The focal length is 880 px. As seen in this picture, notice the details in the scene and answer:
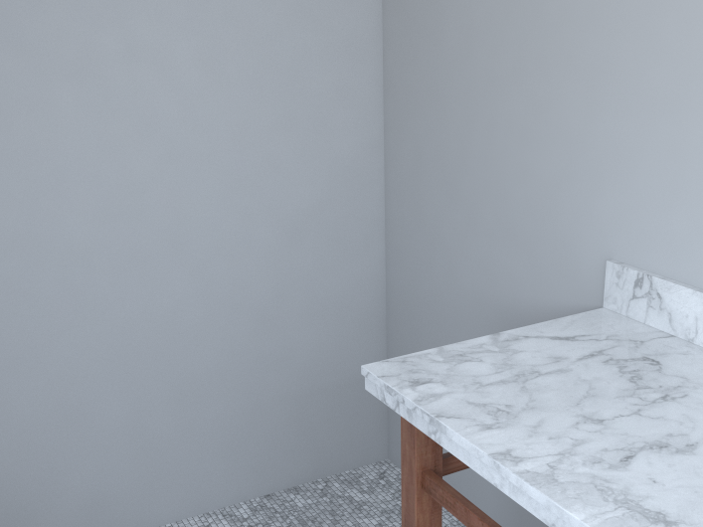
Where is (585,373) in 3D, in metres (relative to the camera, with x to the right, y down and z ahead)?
(0.43, 0.20, 1.63)

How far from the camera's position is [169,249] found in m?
2.51

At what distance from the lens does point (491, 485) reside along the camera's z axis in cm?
252

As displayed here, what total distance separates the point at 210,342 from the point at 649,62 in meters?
1.48

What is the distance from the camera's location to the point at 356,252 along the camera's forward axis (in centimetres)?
281

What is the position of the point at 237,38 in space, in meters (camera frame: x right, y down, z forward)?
(-0.32, -0.62, 2.45)

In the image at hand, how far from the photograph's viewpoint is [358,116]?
8.83 ft

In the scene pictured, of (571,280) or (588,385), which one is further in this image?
(571,280)

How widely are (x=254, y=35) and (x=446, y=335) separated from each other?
40.2 inches

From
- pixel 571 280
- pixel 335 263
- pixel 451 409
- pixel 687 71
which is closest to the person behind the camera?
pixel 451 409

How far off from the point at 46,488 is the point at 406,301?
1.21 m

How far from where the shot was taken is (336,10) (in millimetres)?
2574

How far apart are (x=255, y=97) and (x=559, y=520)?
1.64 m

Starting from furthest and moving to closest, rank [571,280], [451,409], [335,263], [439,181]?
1. [335,263]
2. [439,181]
3. [571,280]
4. [451,409]

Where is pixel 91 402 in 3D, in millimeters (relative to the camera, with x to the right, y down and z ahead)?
(-743, 397, 2508)

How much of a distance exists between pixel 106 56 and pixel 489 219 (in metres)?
1.08

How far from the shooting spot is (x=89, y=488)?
257 centimetres

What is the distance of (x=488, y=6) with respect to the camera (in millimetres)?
2198

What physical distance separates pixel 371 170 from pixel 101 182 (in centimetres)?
83

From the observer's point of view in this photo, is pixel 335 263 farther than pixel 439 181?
Yes

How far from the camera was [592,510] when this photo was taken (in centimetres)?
120

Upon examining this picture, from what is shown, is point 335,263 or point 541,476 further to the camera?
point 335,263

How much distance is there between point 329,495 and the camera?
9.38 ft
